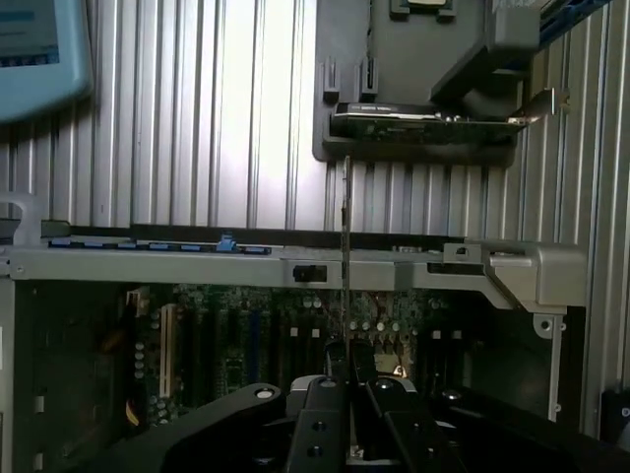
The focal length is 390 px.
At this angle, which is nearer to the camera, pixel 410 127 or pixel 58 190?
pixel 410 127

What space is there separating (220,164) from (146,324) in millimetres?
173

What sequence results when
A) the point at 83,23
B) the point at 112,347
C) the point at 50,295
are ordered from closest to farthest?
the point at 50,295 → the point at 112,347 → the point at 83,23

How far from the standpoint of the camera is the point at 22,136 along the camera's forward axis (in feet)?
1.25

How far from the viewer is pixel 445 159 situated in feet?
1.28

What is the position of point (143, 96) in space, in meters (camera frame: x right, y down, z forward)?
(-0.171, -0.145, 0.384)

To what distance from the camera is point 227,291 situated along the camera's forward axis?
0.38 meters

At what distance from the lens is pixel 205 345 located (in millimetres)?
377

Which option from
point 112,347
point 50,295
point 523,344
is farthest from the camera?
point 112,347

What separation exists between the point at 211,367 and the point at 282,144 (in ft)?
0.76

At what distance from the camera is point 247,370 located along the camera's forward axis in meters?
0.38

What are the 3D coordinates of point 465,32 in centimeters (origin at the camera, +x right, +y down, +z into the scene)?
(15.1, -20.9, 38.5)

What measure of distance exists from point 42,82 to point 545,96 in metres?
0.42

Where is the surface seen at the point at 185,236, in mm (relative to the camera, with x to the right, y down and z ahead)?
(-125, -4, 376)

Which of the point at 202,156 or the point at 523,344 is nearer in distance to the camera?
the point at 523,344

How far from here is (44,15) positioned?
345 mm

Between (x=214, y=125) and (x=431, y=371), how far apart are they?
0.33 metres

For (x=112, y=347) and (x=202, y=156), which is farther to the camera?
(x=202, y=156)

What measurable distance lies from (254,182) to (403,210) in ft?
0.50

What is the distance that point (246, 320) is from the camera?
0.38 metres

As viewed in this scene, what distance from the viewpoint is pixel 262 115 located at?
0.39 m

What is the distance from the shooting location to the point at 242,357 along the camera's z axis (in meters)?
0.38

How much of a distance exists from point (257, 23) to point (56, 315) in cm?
32.1
